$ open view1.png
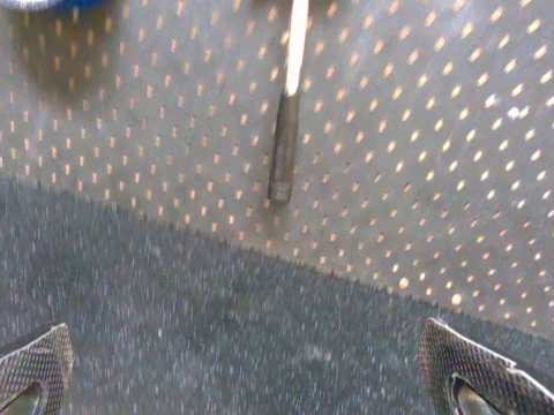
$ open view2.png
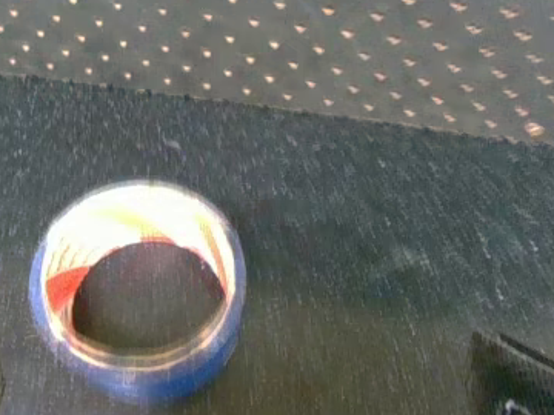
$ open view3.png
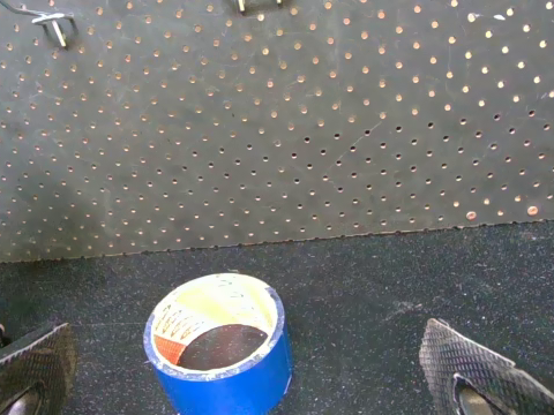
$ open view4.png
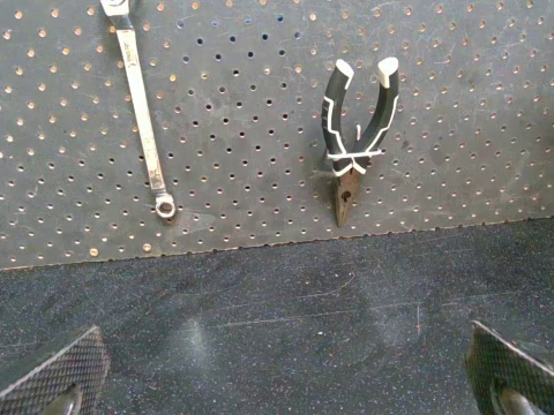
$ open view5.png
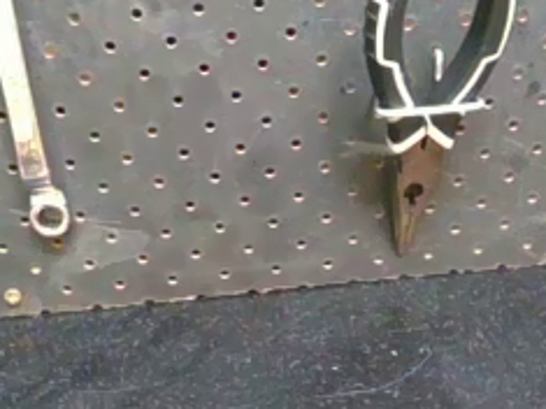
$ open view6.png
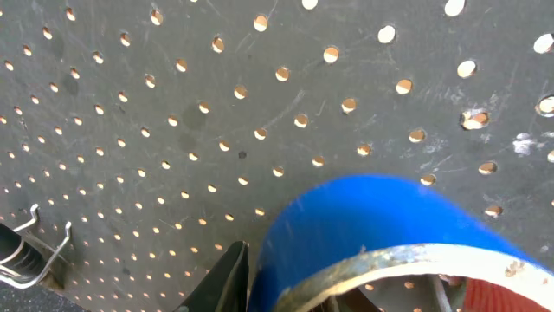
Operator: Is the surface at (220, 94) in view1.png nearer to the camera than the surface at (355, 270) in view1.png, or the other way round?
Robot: The surface at (220, 94) in view1.png
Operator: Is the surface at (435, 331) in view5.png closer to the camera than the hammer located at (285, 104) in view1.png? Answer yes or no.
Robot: No
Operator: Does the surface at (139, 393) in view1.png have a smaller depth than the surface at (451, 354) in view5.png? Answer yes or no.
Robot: Yes
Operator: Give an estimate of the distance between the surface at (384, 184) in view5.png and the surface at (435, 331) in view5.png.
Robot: Roughly 2.9 in
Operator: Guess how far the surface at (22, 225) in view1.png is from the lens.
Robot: Roughly 11.4 in
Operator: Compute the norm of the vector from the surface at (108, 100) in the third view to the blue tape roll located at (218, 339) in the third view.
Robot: Roughly 8.9 in
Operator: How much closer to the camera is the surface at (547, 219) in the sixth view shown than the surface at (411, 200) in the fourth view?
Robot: 10.8 in
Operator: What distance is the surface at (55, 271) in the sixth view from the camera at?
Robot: Roughly 9.2 in
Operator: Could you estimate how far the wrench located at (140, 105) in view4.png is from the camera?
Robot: Roughly 12.0 in
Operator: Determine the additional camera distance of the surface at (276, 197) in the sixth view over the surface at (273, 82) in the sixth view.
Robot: Roughly 1.0 in
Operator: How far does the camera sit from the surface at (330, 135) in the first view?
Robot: Roughly 11.7 in
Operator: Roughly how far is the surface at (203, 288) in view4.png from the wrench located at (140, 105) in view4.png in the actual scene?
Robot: Roughly 6.5 in
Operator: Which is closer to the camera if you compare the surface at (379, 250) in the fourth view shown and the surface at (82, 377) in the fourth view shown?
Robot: The surface at (82, 377) in the fourth view shown
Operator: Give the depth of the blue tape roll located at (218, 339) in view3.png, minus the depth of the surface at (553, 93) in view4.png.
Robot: -2.0 in
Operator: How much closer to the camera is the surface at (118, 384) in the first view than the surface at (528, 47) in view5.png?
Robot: 5.0 in
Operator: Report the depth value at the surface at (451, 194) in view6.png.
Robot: Roughly 4.3 in
